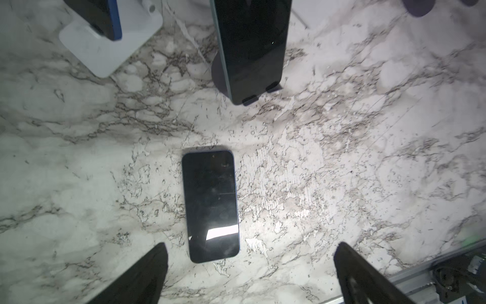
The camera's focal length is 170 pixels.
What forward distance along the gripper's axis separates the fingertips from the white stand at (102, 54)? Report lengths in mm. 182
Ignoring left-right and up-down, how far ahead of the fingers along the tool axis is the blue-edged phone at (98, 12)? Report lengths in mm. 130
Is it a move to the right to line the TCP up with the white stand? No.
how far is the blue-edged phone at (98, 12) off the gripper line vertically in the hand cam
Report lengths in mm. Positive means down. -127
